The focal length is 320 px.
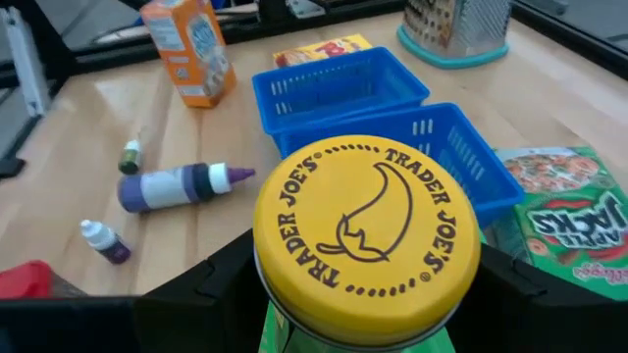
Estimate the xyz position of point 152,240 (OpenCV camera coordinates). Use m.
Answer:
(-0.144, 0.055, 0.277)

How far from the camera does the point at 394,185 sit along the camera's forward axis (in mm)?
69

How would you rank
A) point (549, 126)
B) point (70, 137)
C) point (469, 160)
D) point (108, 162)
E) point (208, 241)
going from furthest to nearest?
point (70, 137) > point (108, 162) > point (549, 126) > point (208, 241) > point (469, 160)

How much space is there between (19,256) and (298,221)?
0.345m

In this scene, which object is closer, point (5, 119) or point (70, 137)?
point (70, 137)

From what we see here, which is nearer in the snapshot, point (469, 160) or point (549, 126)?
point (469, 160)

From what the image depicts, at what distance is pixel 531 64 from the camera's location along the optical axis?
0.403 metres

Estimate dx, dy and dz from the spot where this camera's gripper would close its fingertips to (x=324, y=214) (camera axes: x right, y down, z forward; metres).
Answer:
(-0.009, -0.011, -0.044)

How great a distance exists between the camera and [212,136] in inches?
14.58

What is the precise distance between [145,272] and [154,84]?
322mm

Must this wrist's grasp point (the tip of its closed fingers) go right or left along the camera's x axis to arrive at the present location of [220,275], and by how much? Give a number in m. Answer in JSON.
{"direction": "left", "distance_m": 0.031}

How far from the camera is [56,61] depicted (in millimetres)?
498

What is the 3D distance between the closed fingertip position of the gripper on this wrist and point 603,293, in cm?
16.5

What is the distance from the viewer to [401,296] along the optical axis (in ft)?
0.183

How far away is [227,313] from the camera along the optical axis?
62 mm

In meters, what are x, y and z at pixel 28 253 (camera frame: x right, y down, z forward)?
(-0.258, 0.068, 0.281)

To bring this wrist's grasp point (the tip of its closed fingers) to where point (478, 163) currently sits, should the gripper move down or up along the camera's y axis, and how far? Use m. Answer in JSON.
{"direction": "up", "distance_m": 0.030}

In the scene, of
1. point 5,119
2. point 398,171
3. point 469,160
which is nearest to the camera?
point 398,171

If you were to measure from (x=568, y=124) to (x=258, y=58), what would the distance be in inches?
16.25

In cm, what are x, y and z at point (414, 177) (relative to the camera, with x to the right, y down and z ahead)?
(2.2, 0.0, 7.0)

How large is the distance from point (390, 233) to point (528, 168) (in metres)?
0.223

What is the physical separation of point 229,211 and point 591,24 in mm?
2897

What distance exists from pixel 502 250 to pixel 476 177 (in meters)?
0.057

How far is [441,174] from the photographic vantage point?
0.071m

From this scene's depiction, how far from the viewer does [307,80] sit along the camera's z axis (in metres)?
0.361

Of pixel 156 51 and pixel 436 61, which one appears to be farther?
pixel 156 51

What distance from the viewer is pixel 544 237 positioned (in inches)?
7.76
